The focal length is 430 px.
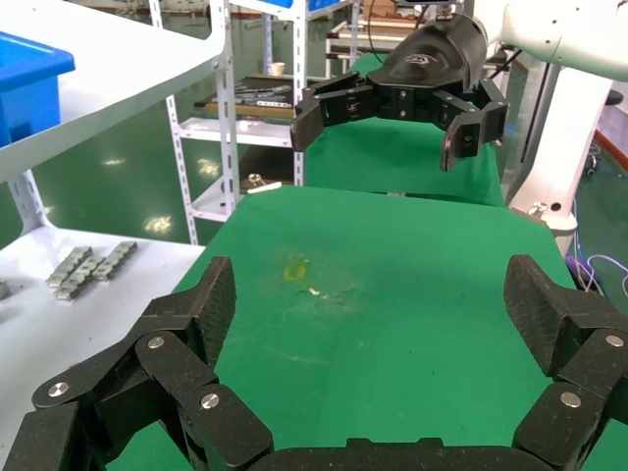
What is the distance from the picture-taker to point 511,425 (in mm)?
429

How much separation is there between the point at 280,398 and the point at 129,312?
379mm

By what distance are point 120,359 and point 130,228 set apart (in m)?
2.29

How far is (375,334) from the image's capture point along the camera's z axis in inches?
21.15

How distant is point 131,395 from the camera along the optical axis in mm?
101

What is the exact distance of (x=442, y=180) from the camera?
4.171ft

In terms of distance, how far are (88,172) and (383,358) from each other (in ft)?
9.00

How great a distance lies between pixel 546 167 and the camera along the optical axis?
159.5 centimetres

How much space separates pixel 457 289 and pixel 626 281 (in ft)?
6.28

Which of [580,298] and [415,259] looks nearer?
[580,298]

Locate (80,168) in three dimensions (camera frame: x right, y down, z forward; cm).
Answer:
(-146.8, -42.5, 277.9)

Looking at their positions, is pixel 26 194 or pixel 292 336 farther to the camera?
pixel 26 194

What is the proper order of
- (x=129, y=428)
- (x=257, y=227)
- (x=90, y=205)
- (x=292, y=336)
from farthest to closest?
(x=90, y=205) > (x=257, y=227) > (x=292, y=336) > (x=129, y=428)

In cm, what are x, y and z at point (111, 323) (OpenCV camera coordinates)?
(-32.3, 14.1, 69.8)

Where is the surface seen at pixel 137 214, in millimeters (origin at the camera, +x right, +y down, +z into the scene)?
(-933, -112, 2326)

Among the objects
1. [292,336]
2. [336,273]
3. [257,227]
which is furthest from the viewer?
[257,227]

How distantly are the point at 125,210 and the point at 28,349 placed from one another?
183.7cm

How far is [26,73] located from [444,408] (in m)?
0.49

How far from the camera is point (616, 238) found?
2.30 metres

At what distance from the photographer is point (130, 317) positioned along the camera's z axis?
711mm

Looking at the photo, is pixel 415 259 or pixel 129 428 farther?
pixel 415 259

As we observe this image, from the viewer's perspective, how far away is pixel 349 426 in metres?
0.43

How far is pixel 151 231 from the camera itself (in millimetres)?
2197
